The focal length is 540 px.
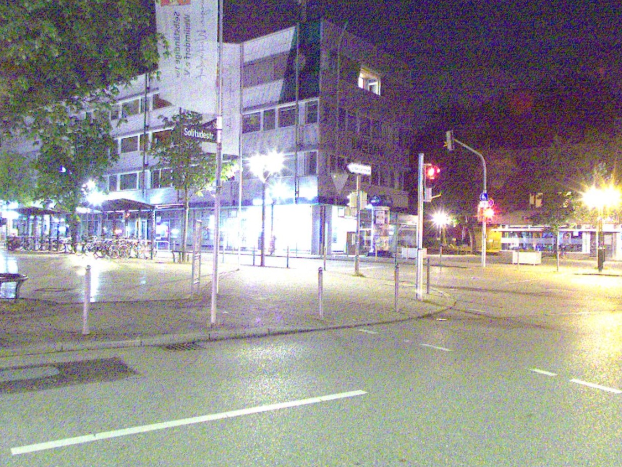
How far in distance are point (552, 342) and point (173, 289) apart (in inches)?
298

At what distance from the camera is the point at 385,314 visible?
10.2 meters

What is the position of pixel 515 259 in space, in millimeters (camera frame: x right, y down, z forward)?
(9985, 1206, 27937)

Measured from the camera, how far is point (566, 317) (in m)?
10.8

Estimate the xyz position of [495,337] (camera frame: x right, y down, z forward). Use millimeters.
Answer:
(2685, 1463, 8286)

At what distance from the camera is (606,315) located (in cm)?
1103

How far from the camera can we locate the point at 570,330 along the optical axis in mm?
9029

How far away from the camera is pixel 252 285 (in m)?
13.6

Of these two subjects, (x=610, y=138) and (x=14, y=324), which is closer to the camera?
(x=14, y=324)

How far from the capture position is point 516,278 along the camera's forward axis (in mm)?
20392

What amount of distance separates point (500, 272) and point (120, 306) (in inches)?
691

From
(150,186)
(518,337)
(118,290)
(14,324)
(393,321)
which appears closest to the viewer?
(14,324)

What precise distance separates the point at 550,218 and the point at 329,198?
18.9 meters

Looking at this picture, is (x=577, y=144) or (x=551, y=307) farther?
(x=577, y=144)

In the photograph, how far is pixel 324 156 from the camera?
130 ft

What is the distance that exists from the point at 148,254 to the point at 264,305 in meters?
15.6

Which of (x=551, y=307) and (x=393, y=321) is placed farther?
(x=551, y=307)

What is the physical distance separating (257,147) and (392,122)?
42.6 feet

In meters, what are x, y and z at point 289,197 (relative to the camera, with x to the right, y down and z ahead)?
(-1.63, -2.53, 39.22)

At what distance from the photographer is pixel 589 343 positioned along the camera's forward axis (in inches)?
315

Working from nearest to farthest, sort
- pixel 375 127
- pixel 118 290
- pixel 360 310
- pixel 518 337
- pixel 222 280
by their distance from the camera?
pixel 518 337 < pixel 360 310 < pixel 118 290 < pixel 222 280 < pixel 375 127

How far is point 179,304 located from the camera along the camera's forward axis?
997 cm

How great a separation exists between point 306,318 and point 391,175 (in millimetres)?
39469
